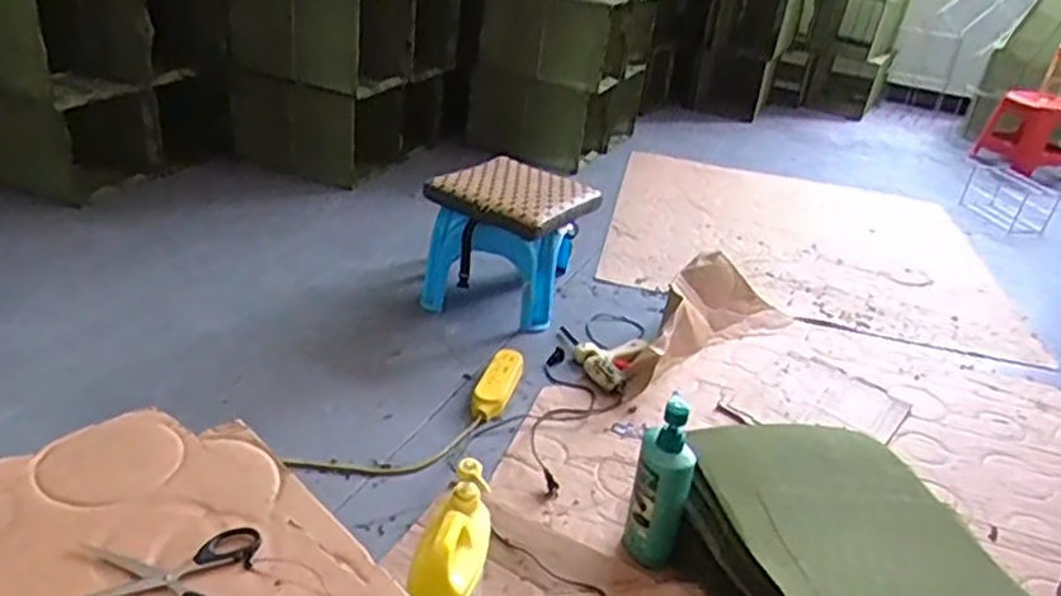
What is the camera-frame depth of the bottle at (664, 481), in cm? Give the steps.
Edge pixels: (680, 396), (643, 566)
Physical size across the view ≈ 24.6 cm
Size in the image = √((680 - 643)² + (566 - 396)²) = 174 px
Focal length ≈ 790 px
Distance from the camera = focal length · physical size / size in the image = 790 · 24.6 / 174 = 111.7 cm
